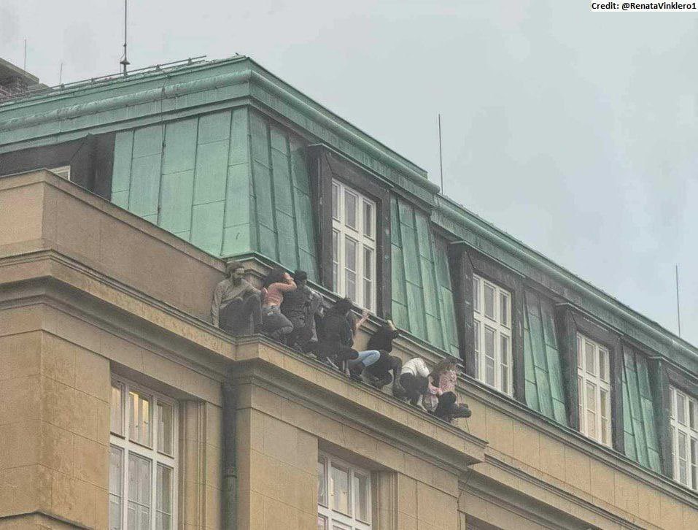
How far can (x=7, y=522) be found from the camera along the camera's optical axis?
35.3m

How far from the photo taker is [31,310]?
36.5m

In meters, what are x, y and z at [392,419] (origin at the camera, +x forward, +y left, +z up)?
(42.91, -0.76, -2.71)

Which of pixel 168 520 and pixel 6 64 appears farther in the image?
pixel 6 64

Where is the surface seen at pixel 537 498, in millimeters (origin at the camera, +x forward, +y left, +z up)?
(48062, -3721, -4590)

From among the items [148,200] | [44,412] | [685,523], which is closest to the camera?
[44,412]

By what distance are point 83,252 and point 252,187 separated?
16.8 ft

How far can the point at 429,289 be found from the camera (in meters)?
46.8

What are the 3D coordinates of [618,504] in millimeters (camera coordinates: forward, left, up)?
(51312, -5675, -5039)

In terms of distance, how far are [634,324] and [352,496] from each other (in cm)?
1290

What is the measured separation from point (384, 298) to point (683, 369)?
1326cm

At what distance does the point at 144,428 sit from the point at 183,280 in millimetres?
2660

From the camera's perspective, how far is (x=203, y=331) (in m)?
39.4

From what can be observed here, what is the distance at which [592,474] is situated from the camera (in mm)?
50719

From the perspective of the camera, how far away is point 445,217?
48438 millimetres

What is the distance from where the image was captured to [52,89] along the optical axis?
4688cm

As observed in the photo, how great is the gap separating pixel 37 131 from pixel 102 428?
30.7 ft

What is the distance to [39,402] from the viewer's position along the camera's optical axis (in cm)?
3588

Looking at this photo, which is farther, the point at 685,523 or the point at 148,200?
the point at 685,523

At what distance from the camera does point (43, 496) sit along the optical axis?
35406 mm

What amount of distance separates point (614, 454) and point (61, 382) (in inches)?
716

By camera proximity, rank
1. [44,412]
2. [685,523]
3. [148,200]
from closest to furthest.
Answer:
[44,412] < [148,200] < [685,523]
